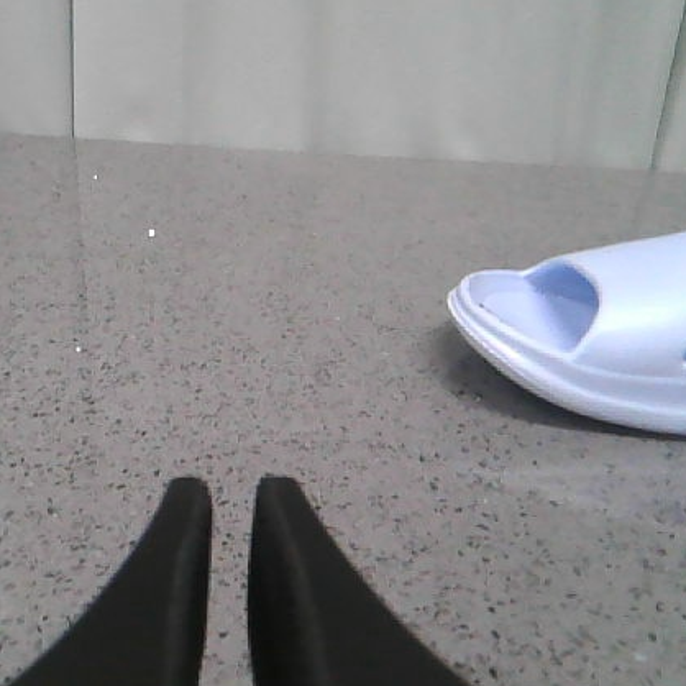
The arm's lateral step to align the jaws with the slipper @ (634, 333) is 13.9 centimeters to the right.
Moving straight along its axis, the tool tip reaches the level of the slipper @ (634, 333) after 16.0 centimeters.
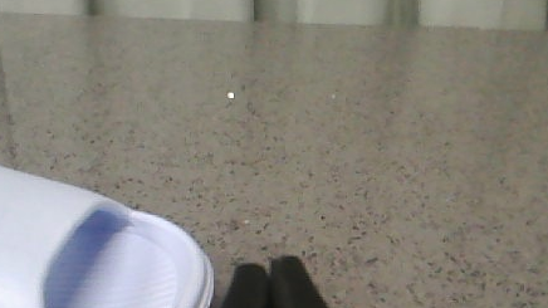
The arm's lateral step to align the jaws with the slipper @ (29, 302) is 7.0 centimeters to the left.
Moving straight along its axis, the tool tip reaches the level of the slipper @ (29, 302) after 5.5 centimeters.
